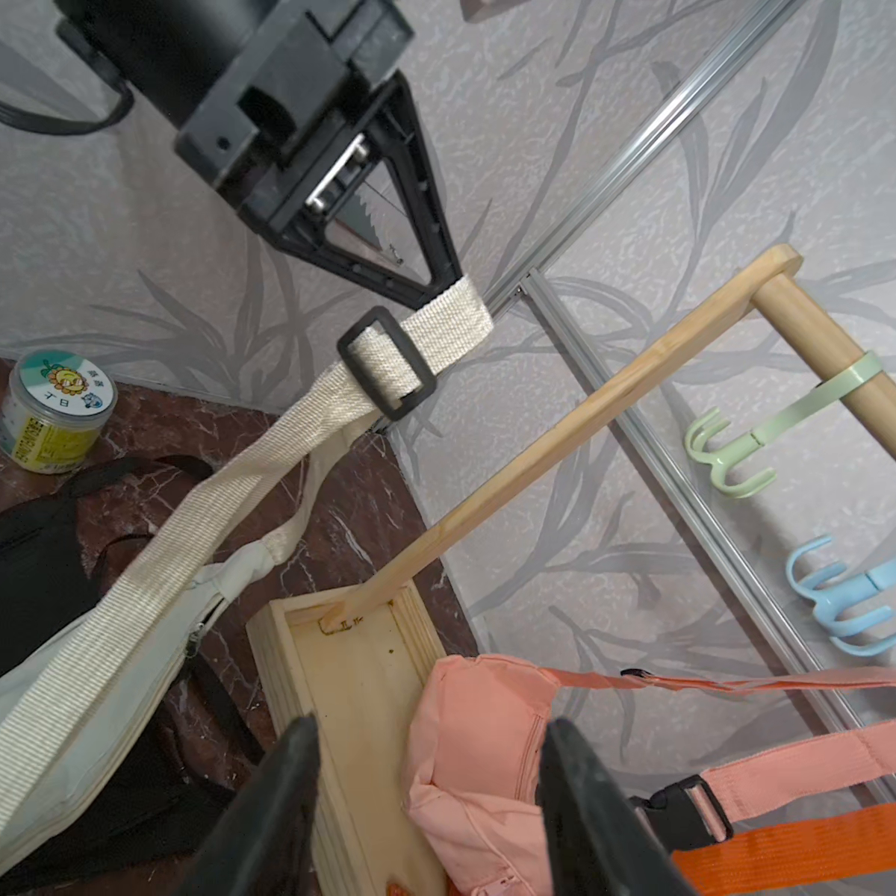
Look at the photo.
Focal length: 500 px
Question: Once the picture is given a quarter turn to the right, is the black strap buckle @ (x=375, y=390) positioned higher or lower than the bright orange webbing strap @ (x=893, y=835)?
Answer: higher

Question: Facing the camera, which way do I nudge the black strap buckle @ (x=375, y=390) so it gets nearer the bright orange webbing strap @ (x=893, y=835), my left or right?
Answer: left

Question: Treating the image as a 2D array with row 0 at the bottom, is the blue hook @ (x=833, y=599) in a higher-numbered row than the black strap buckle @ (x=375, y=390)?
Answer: no

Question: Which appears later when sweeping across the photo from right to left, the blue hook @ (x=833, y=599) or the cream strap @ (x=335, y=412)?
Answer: the cream strap

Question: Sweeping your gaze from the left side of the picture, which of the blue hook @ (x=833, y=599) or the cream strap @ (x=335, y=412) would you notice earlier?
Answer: the cream strap

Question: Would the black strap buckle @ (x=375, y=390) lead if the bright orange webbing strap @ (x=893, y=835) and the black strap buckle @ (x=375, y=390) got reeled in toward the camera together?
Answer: yes

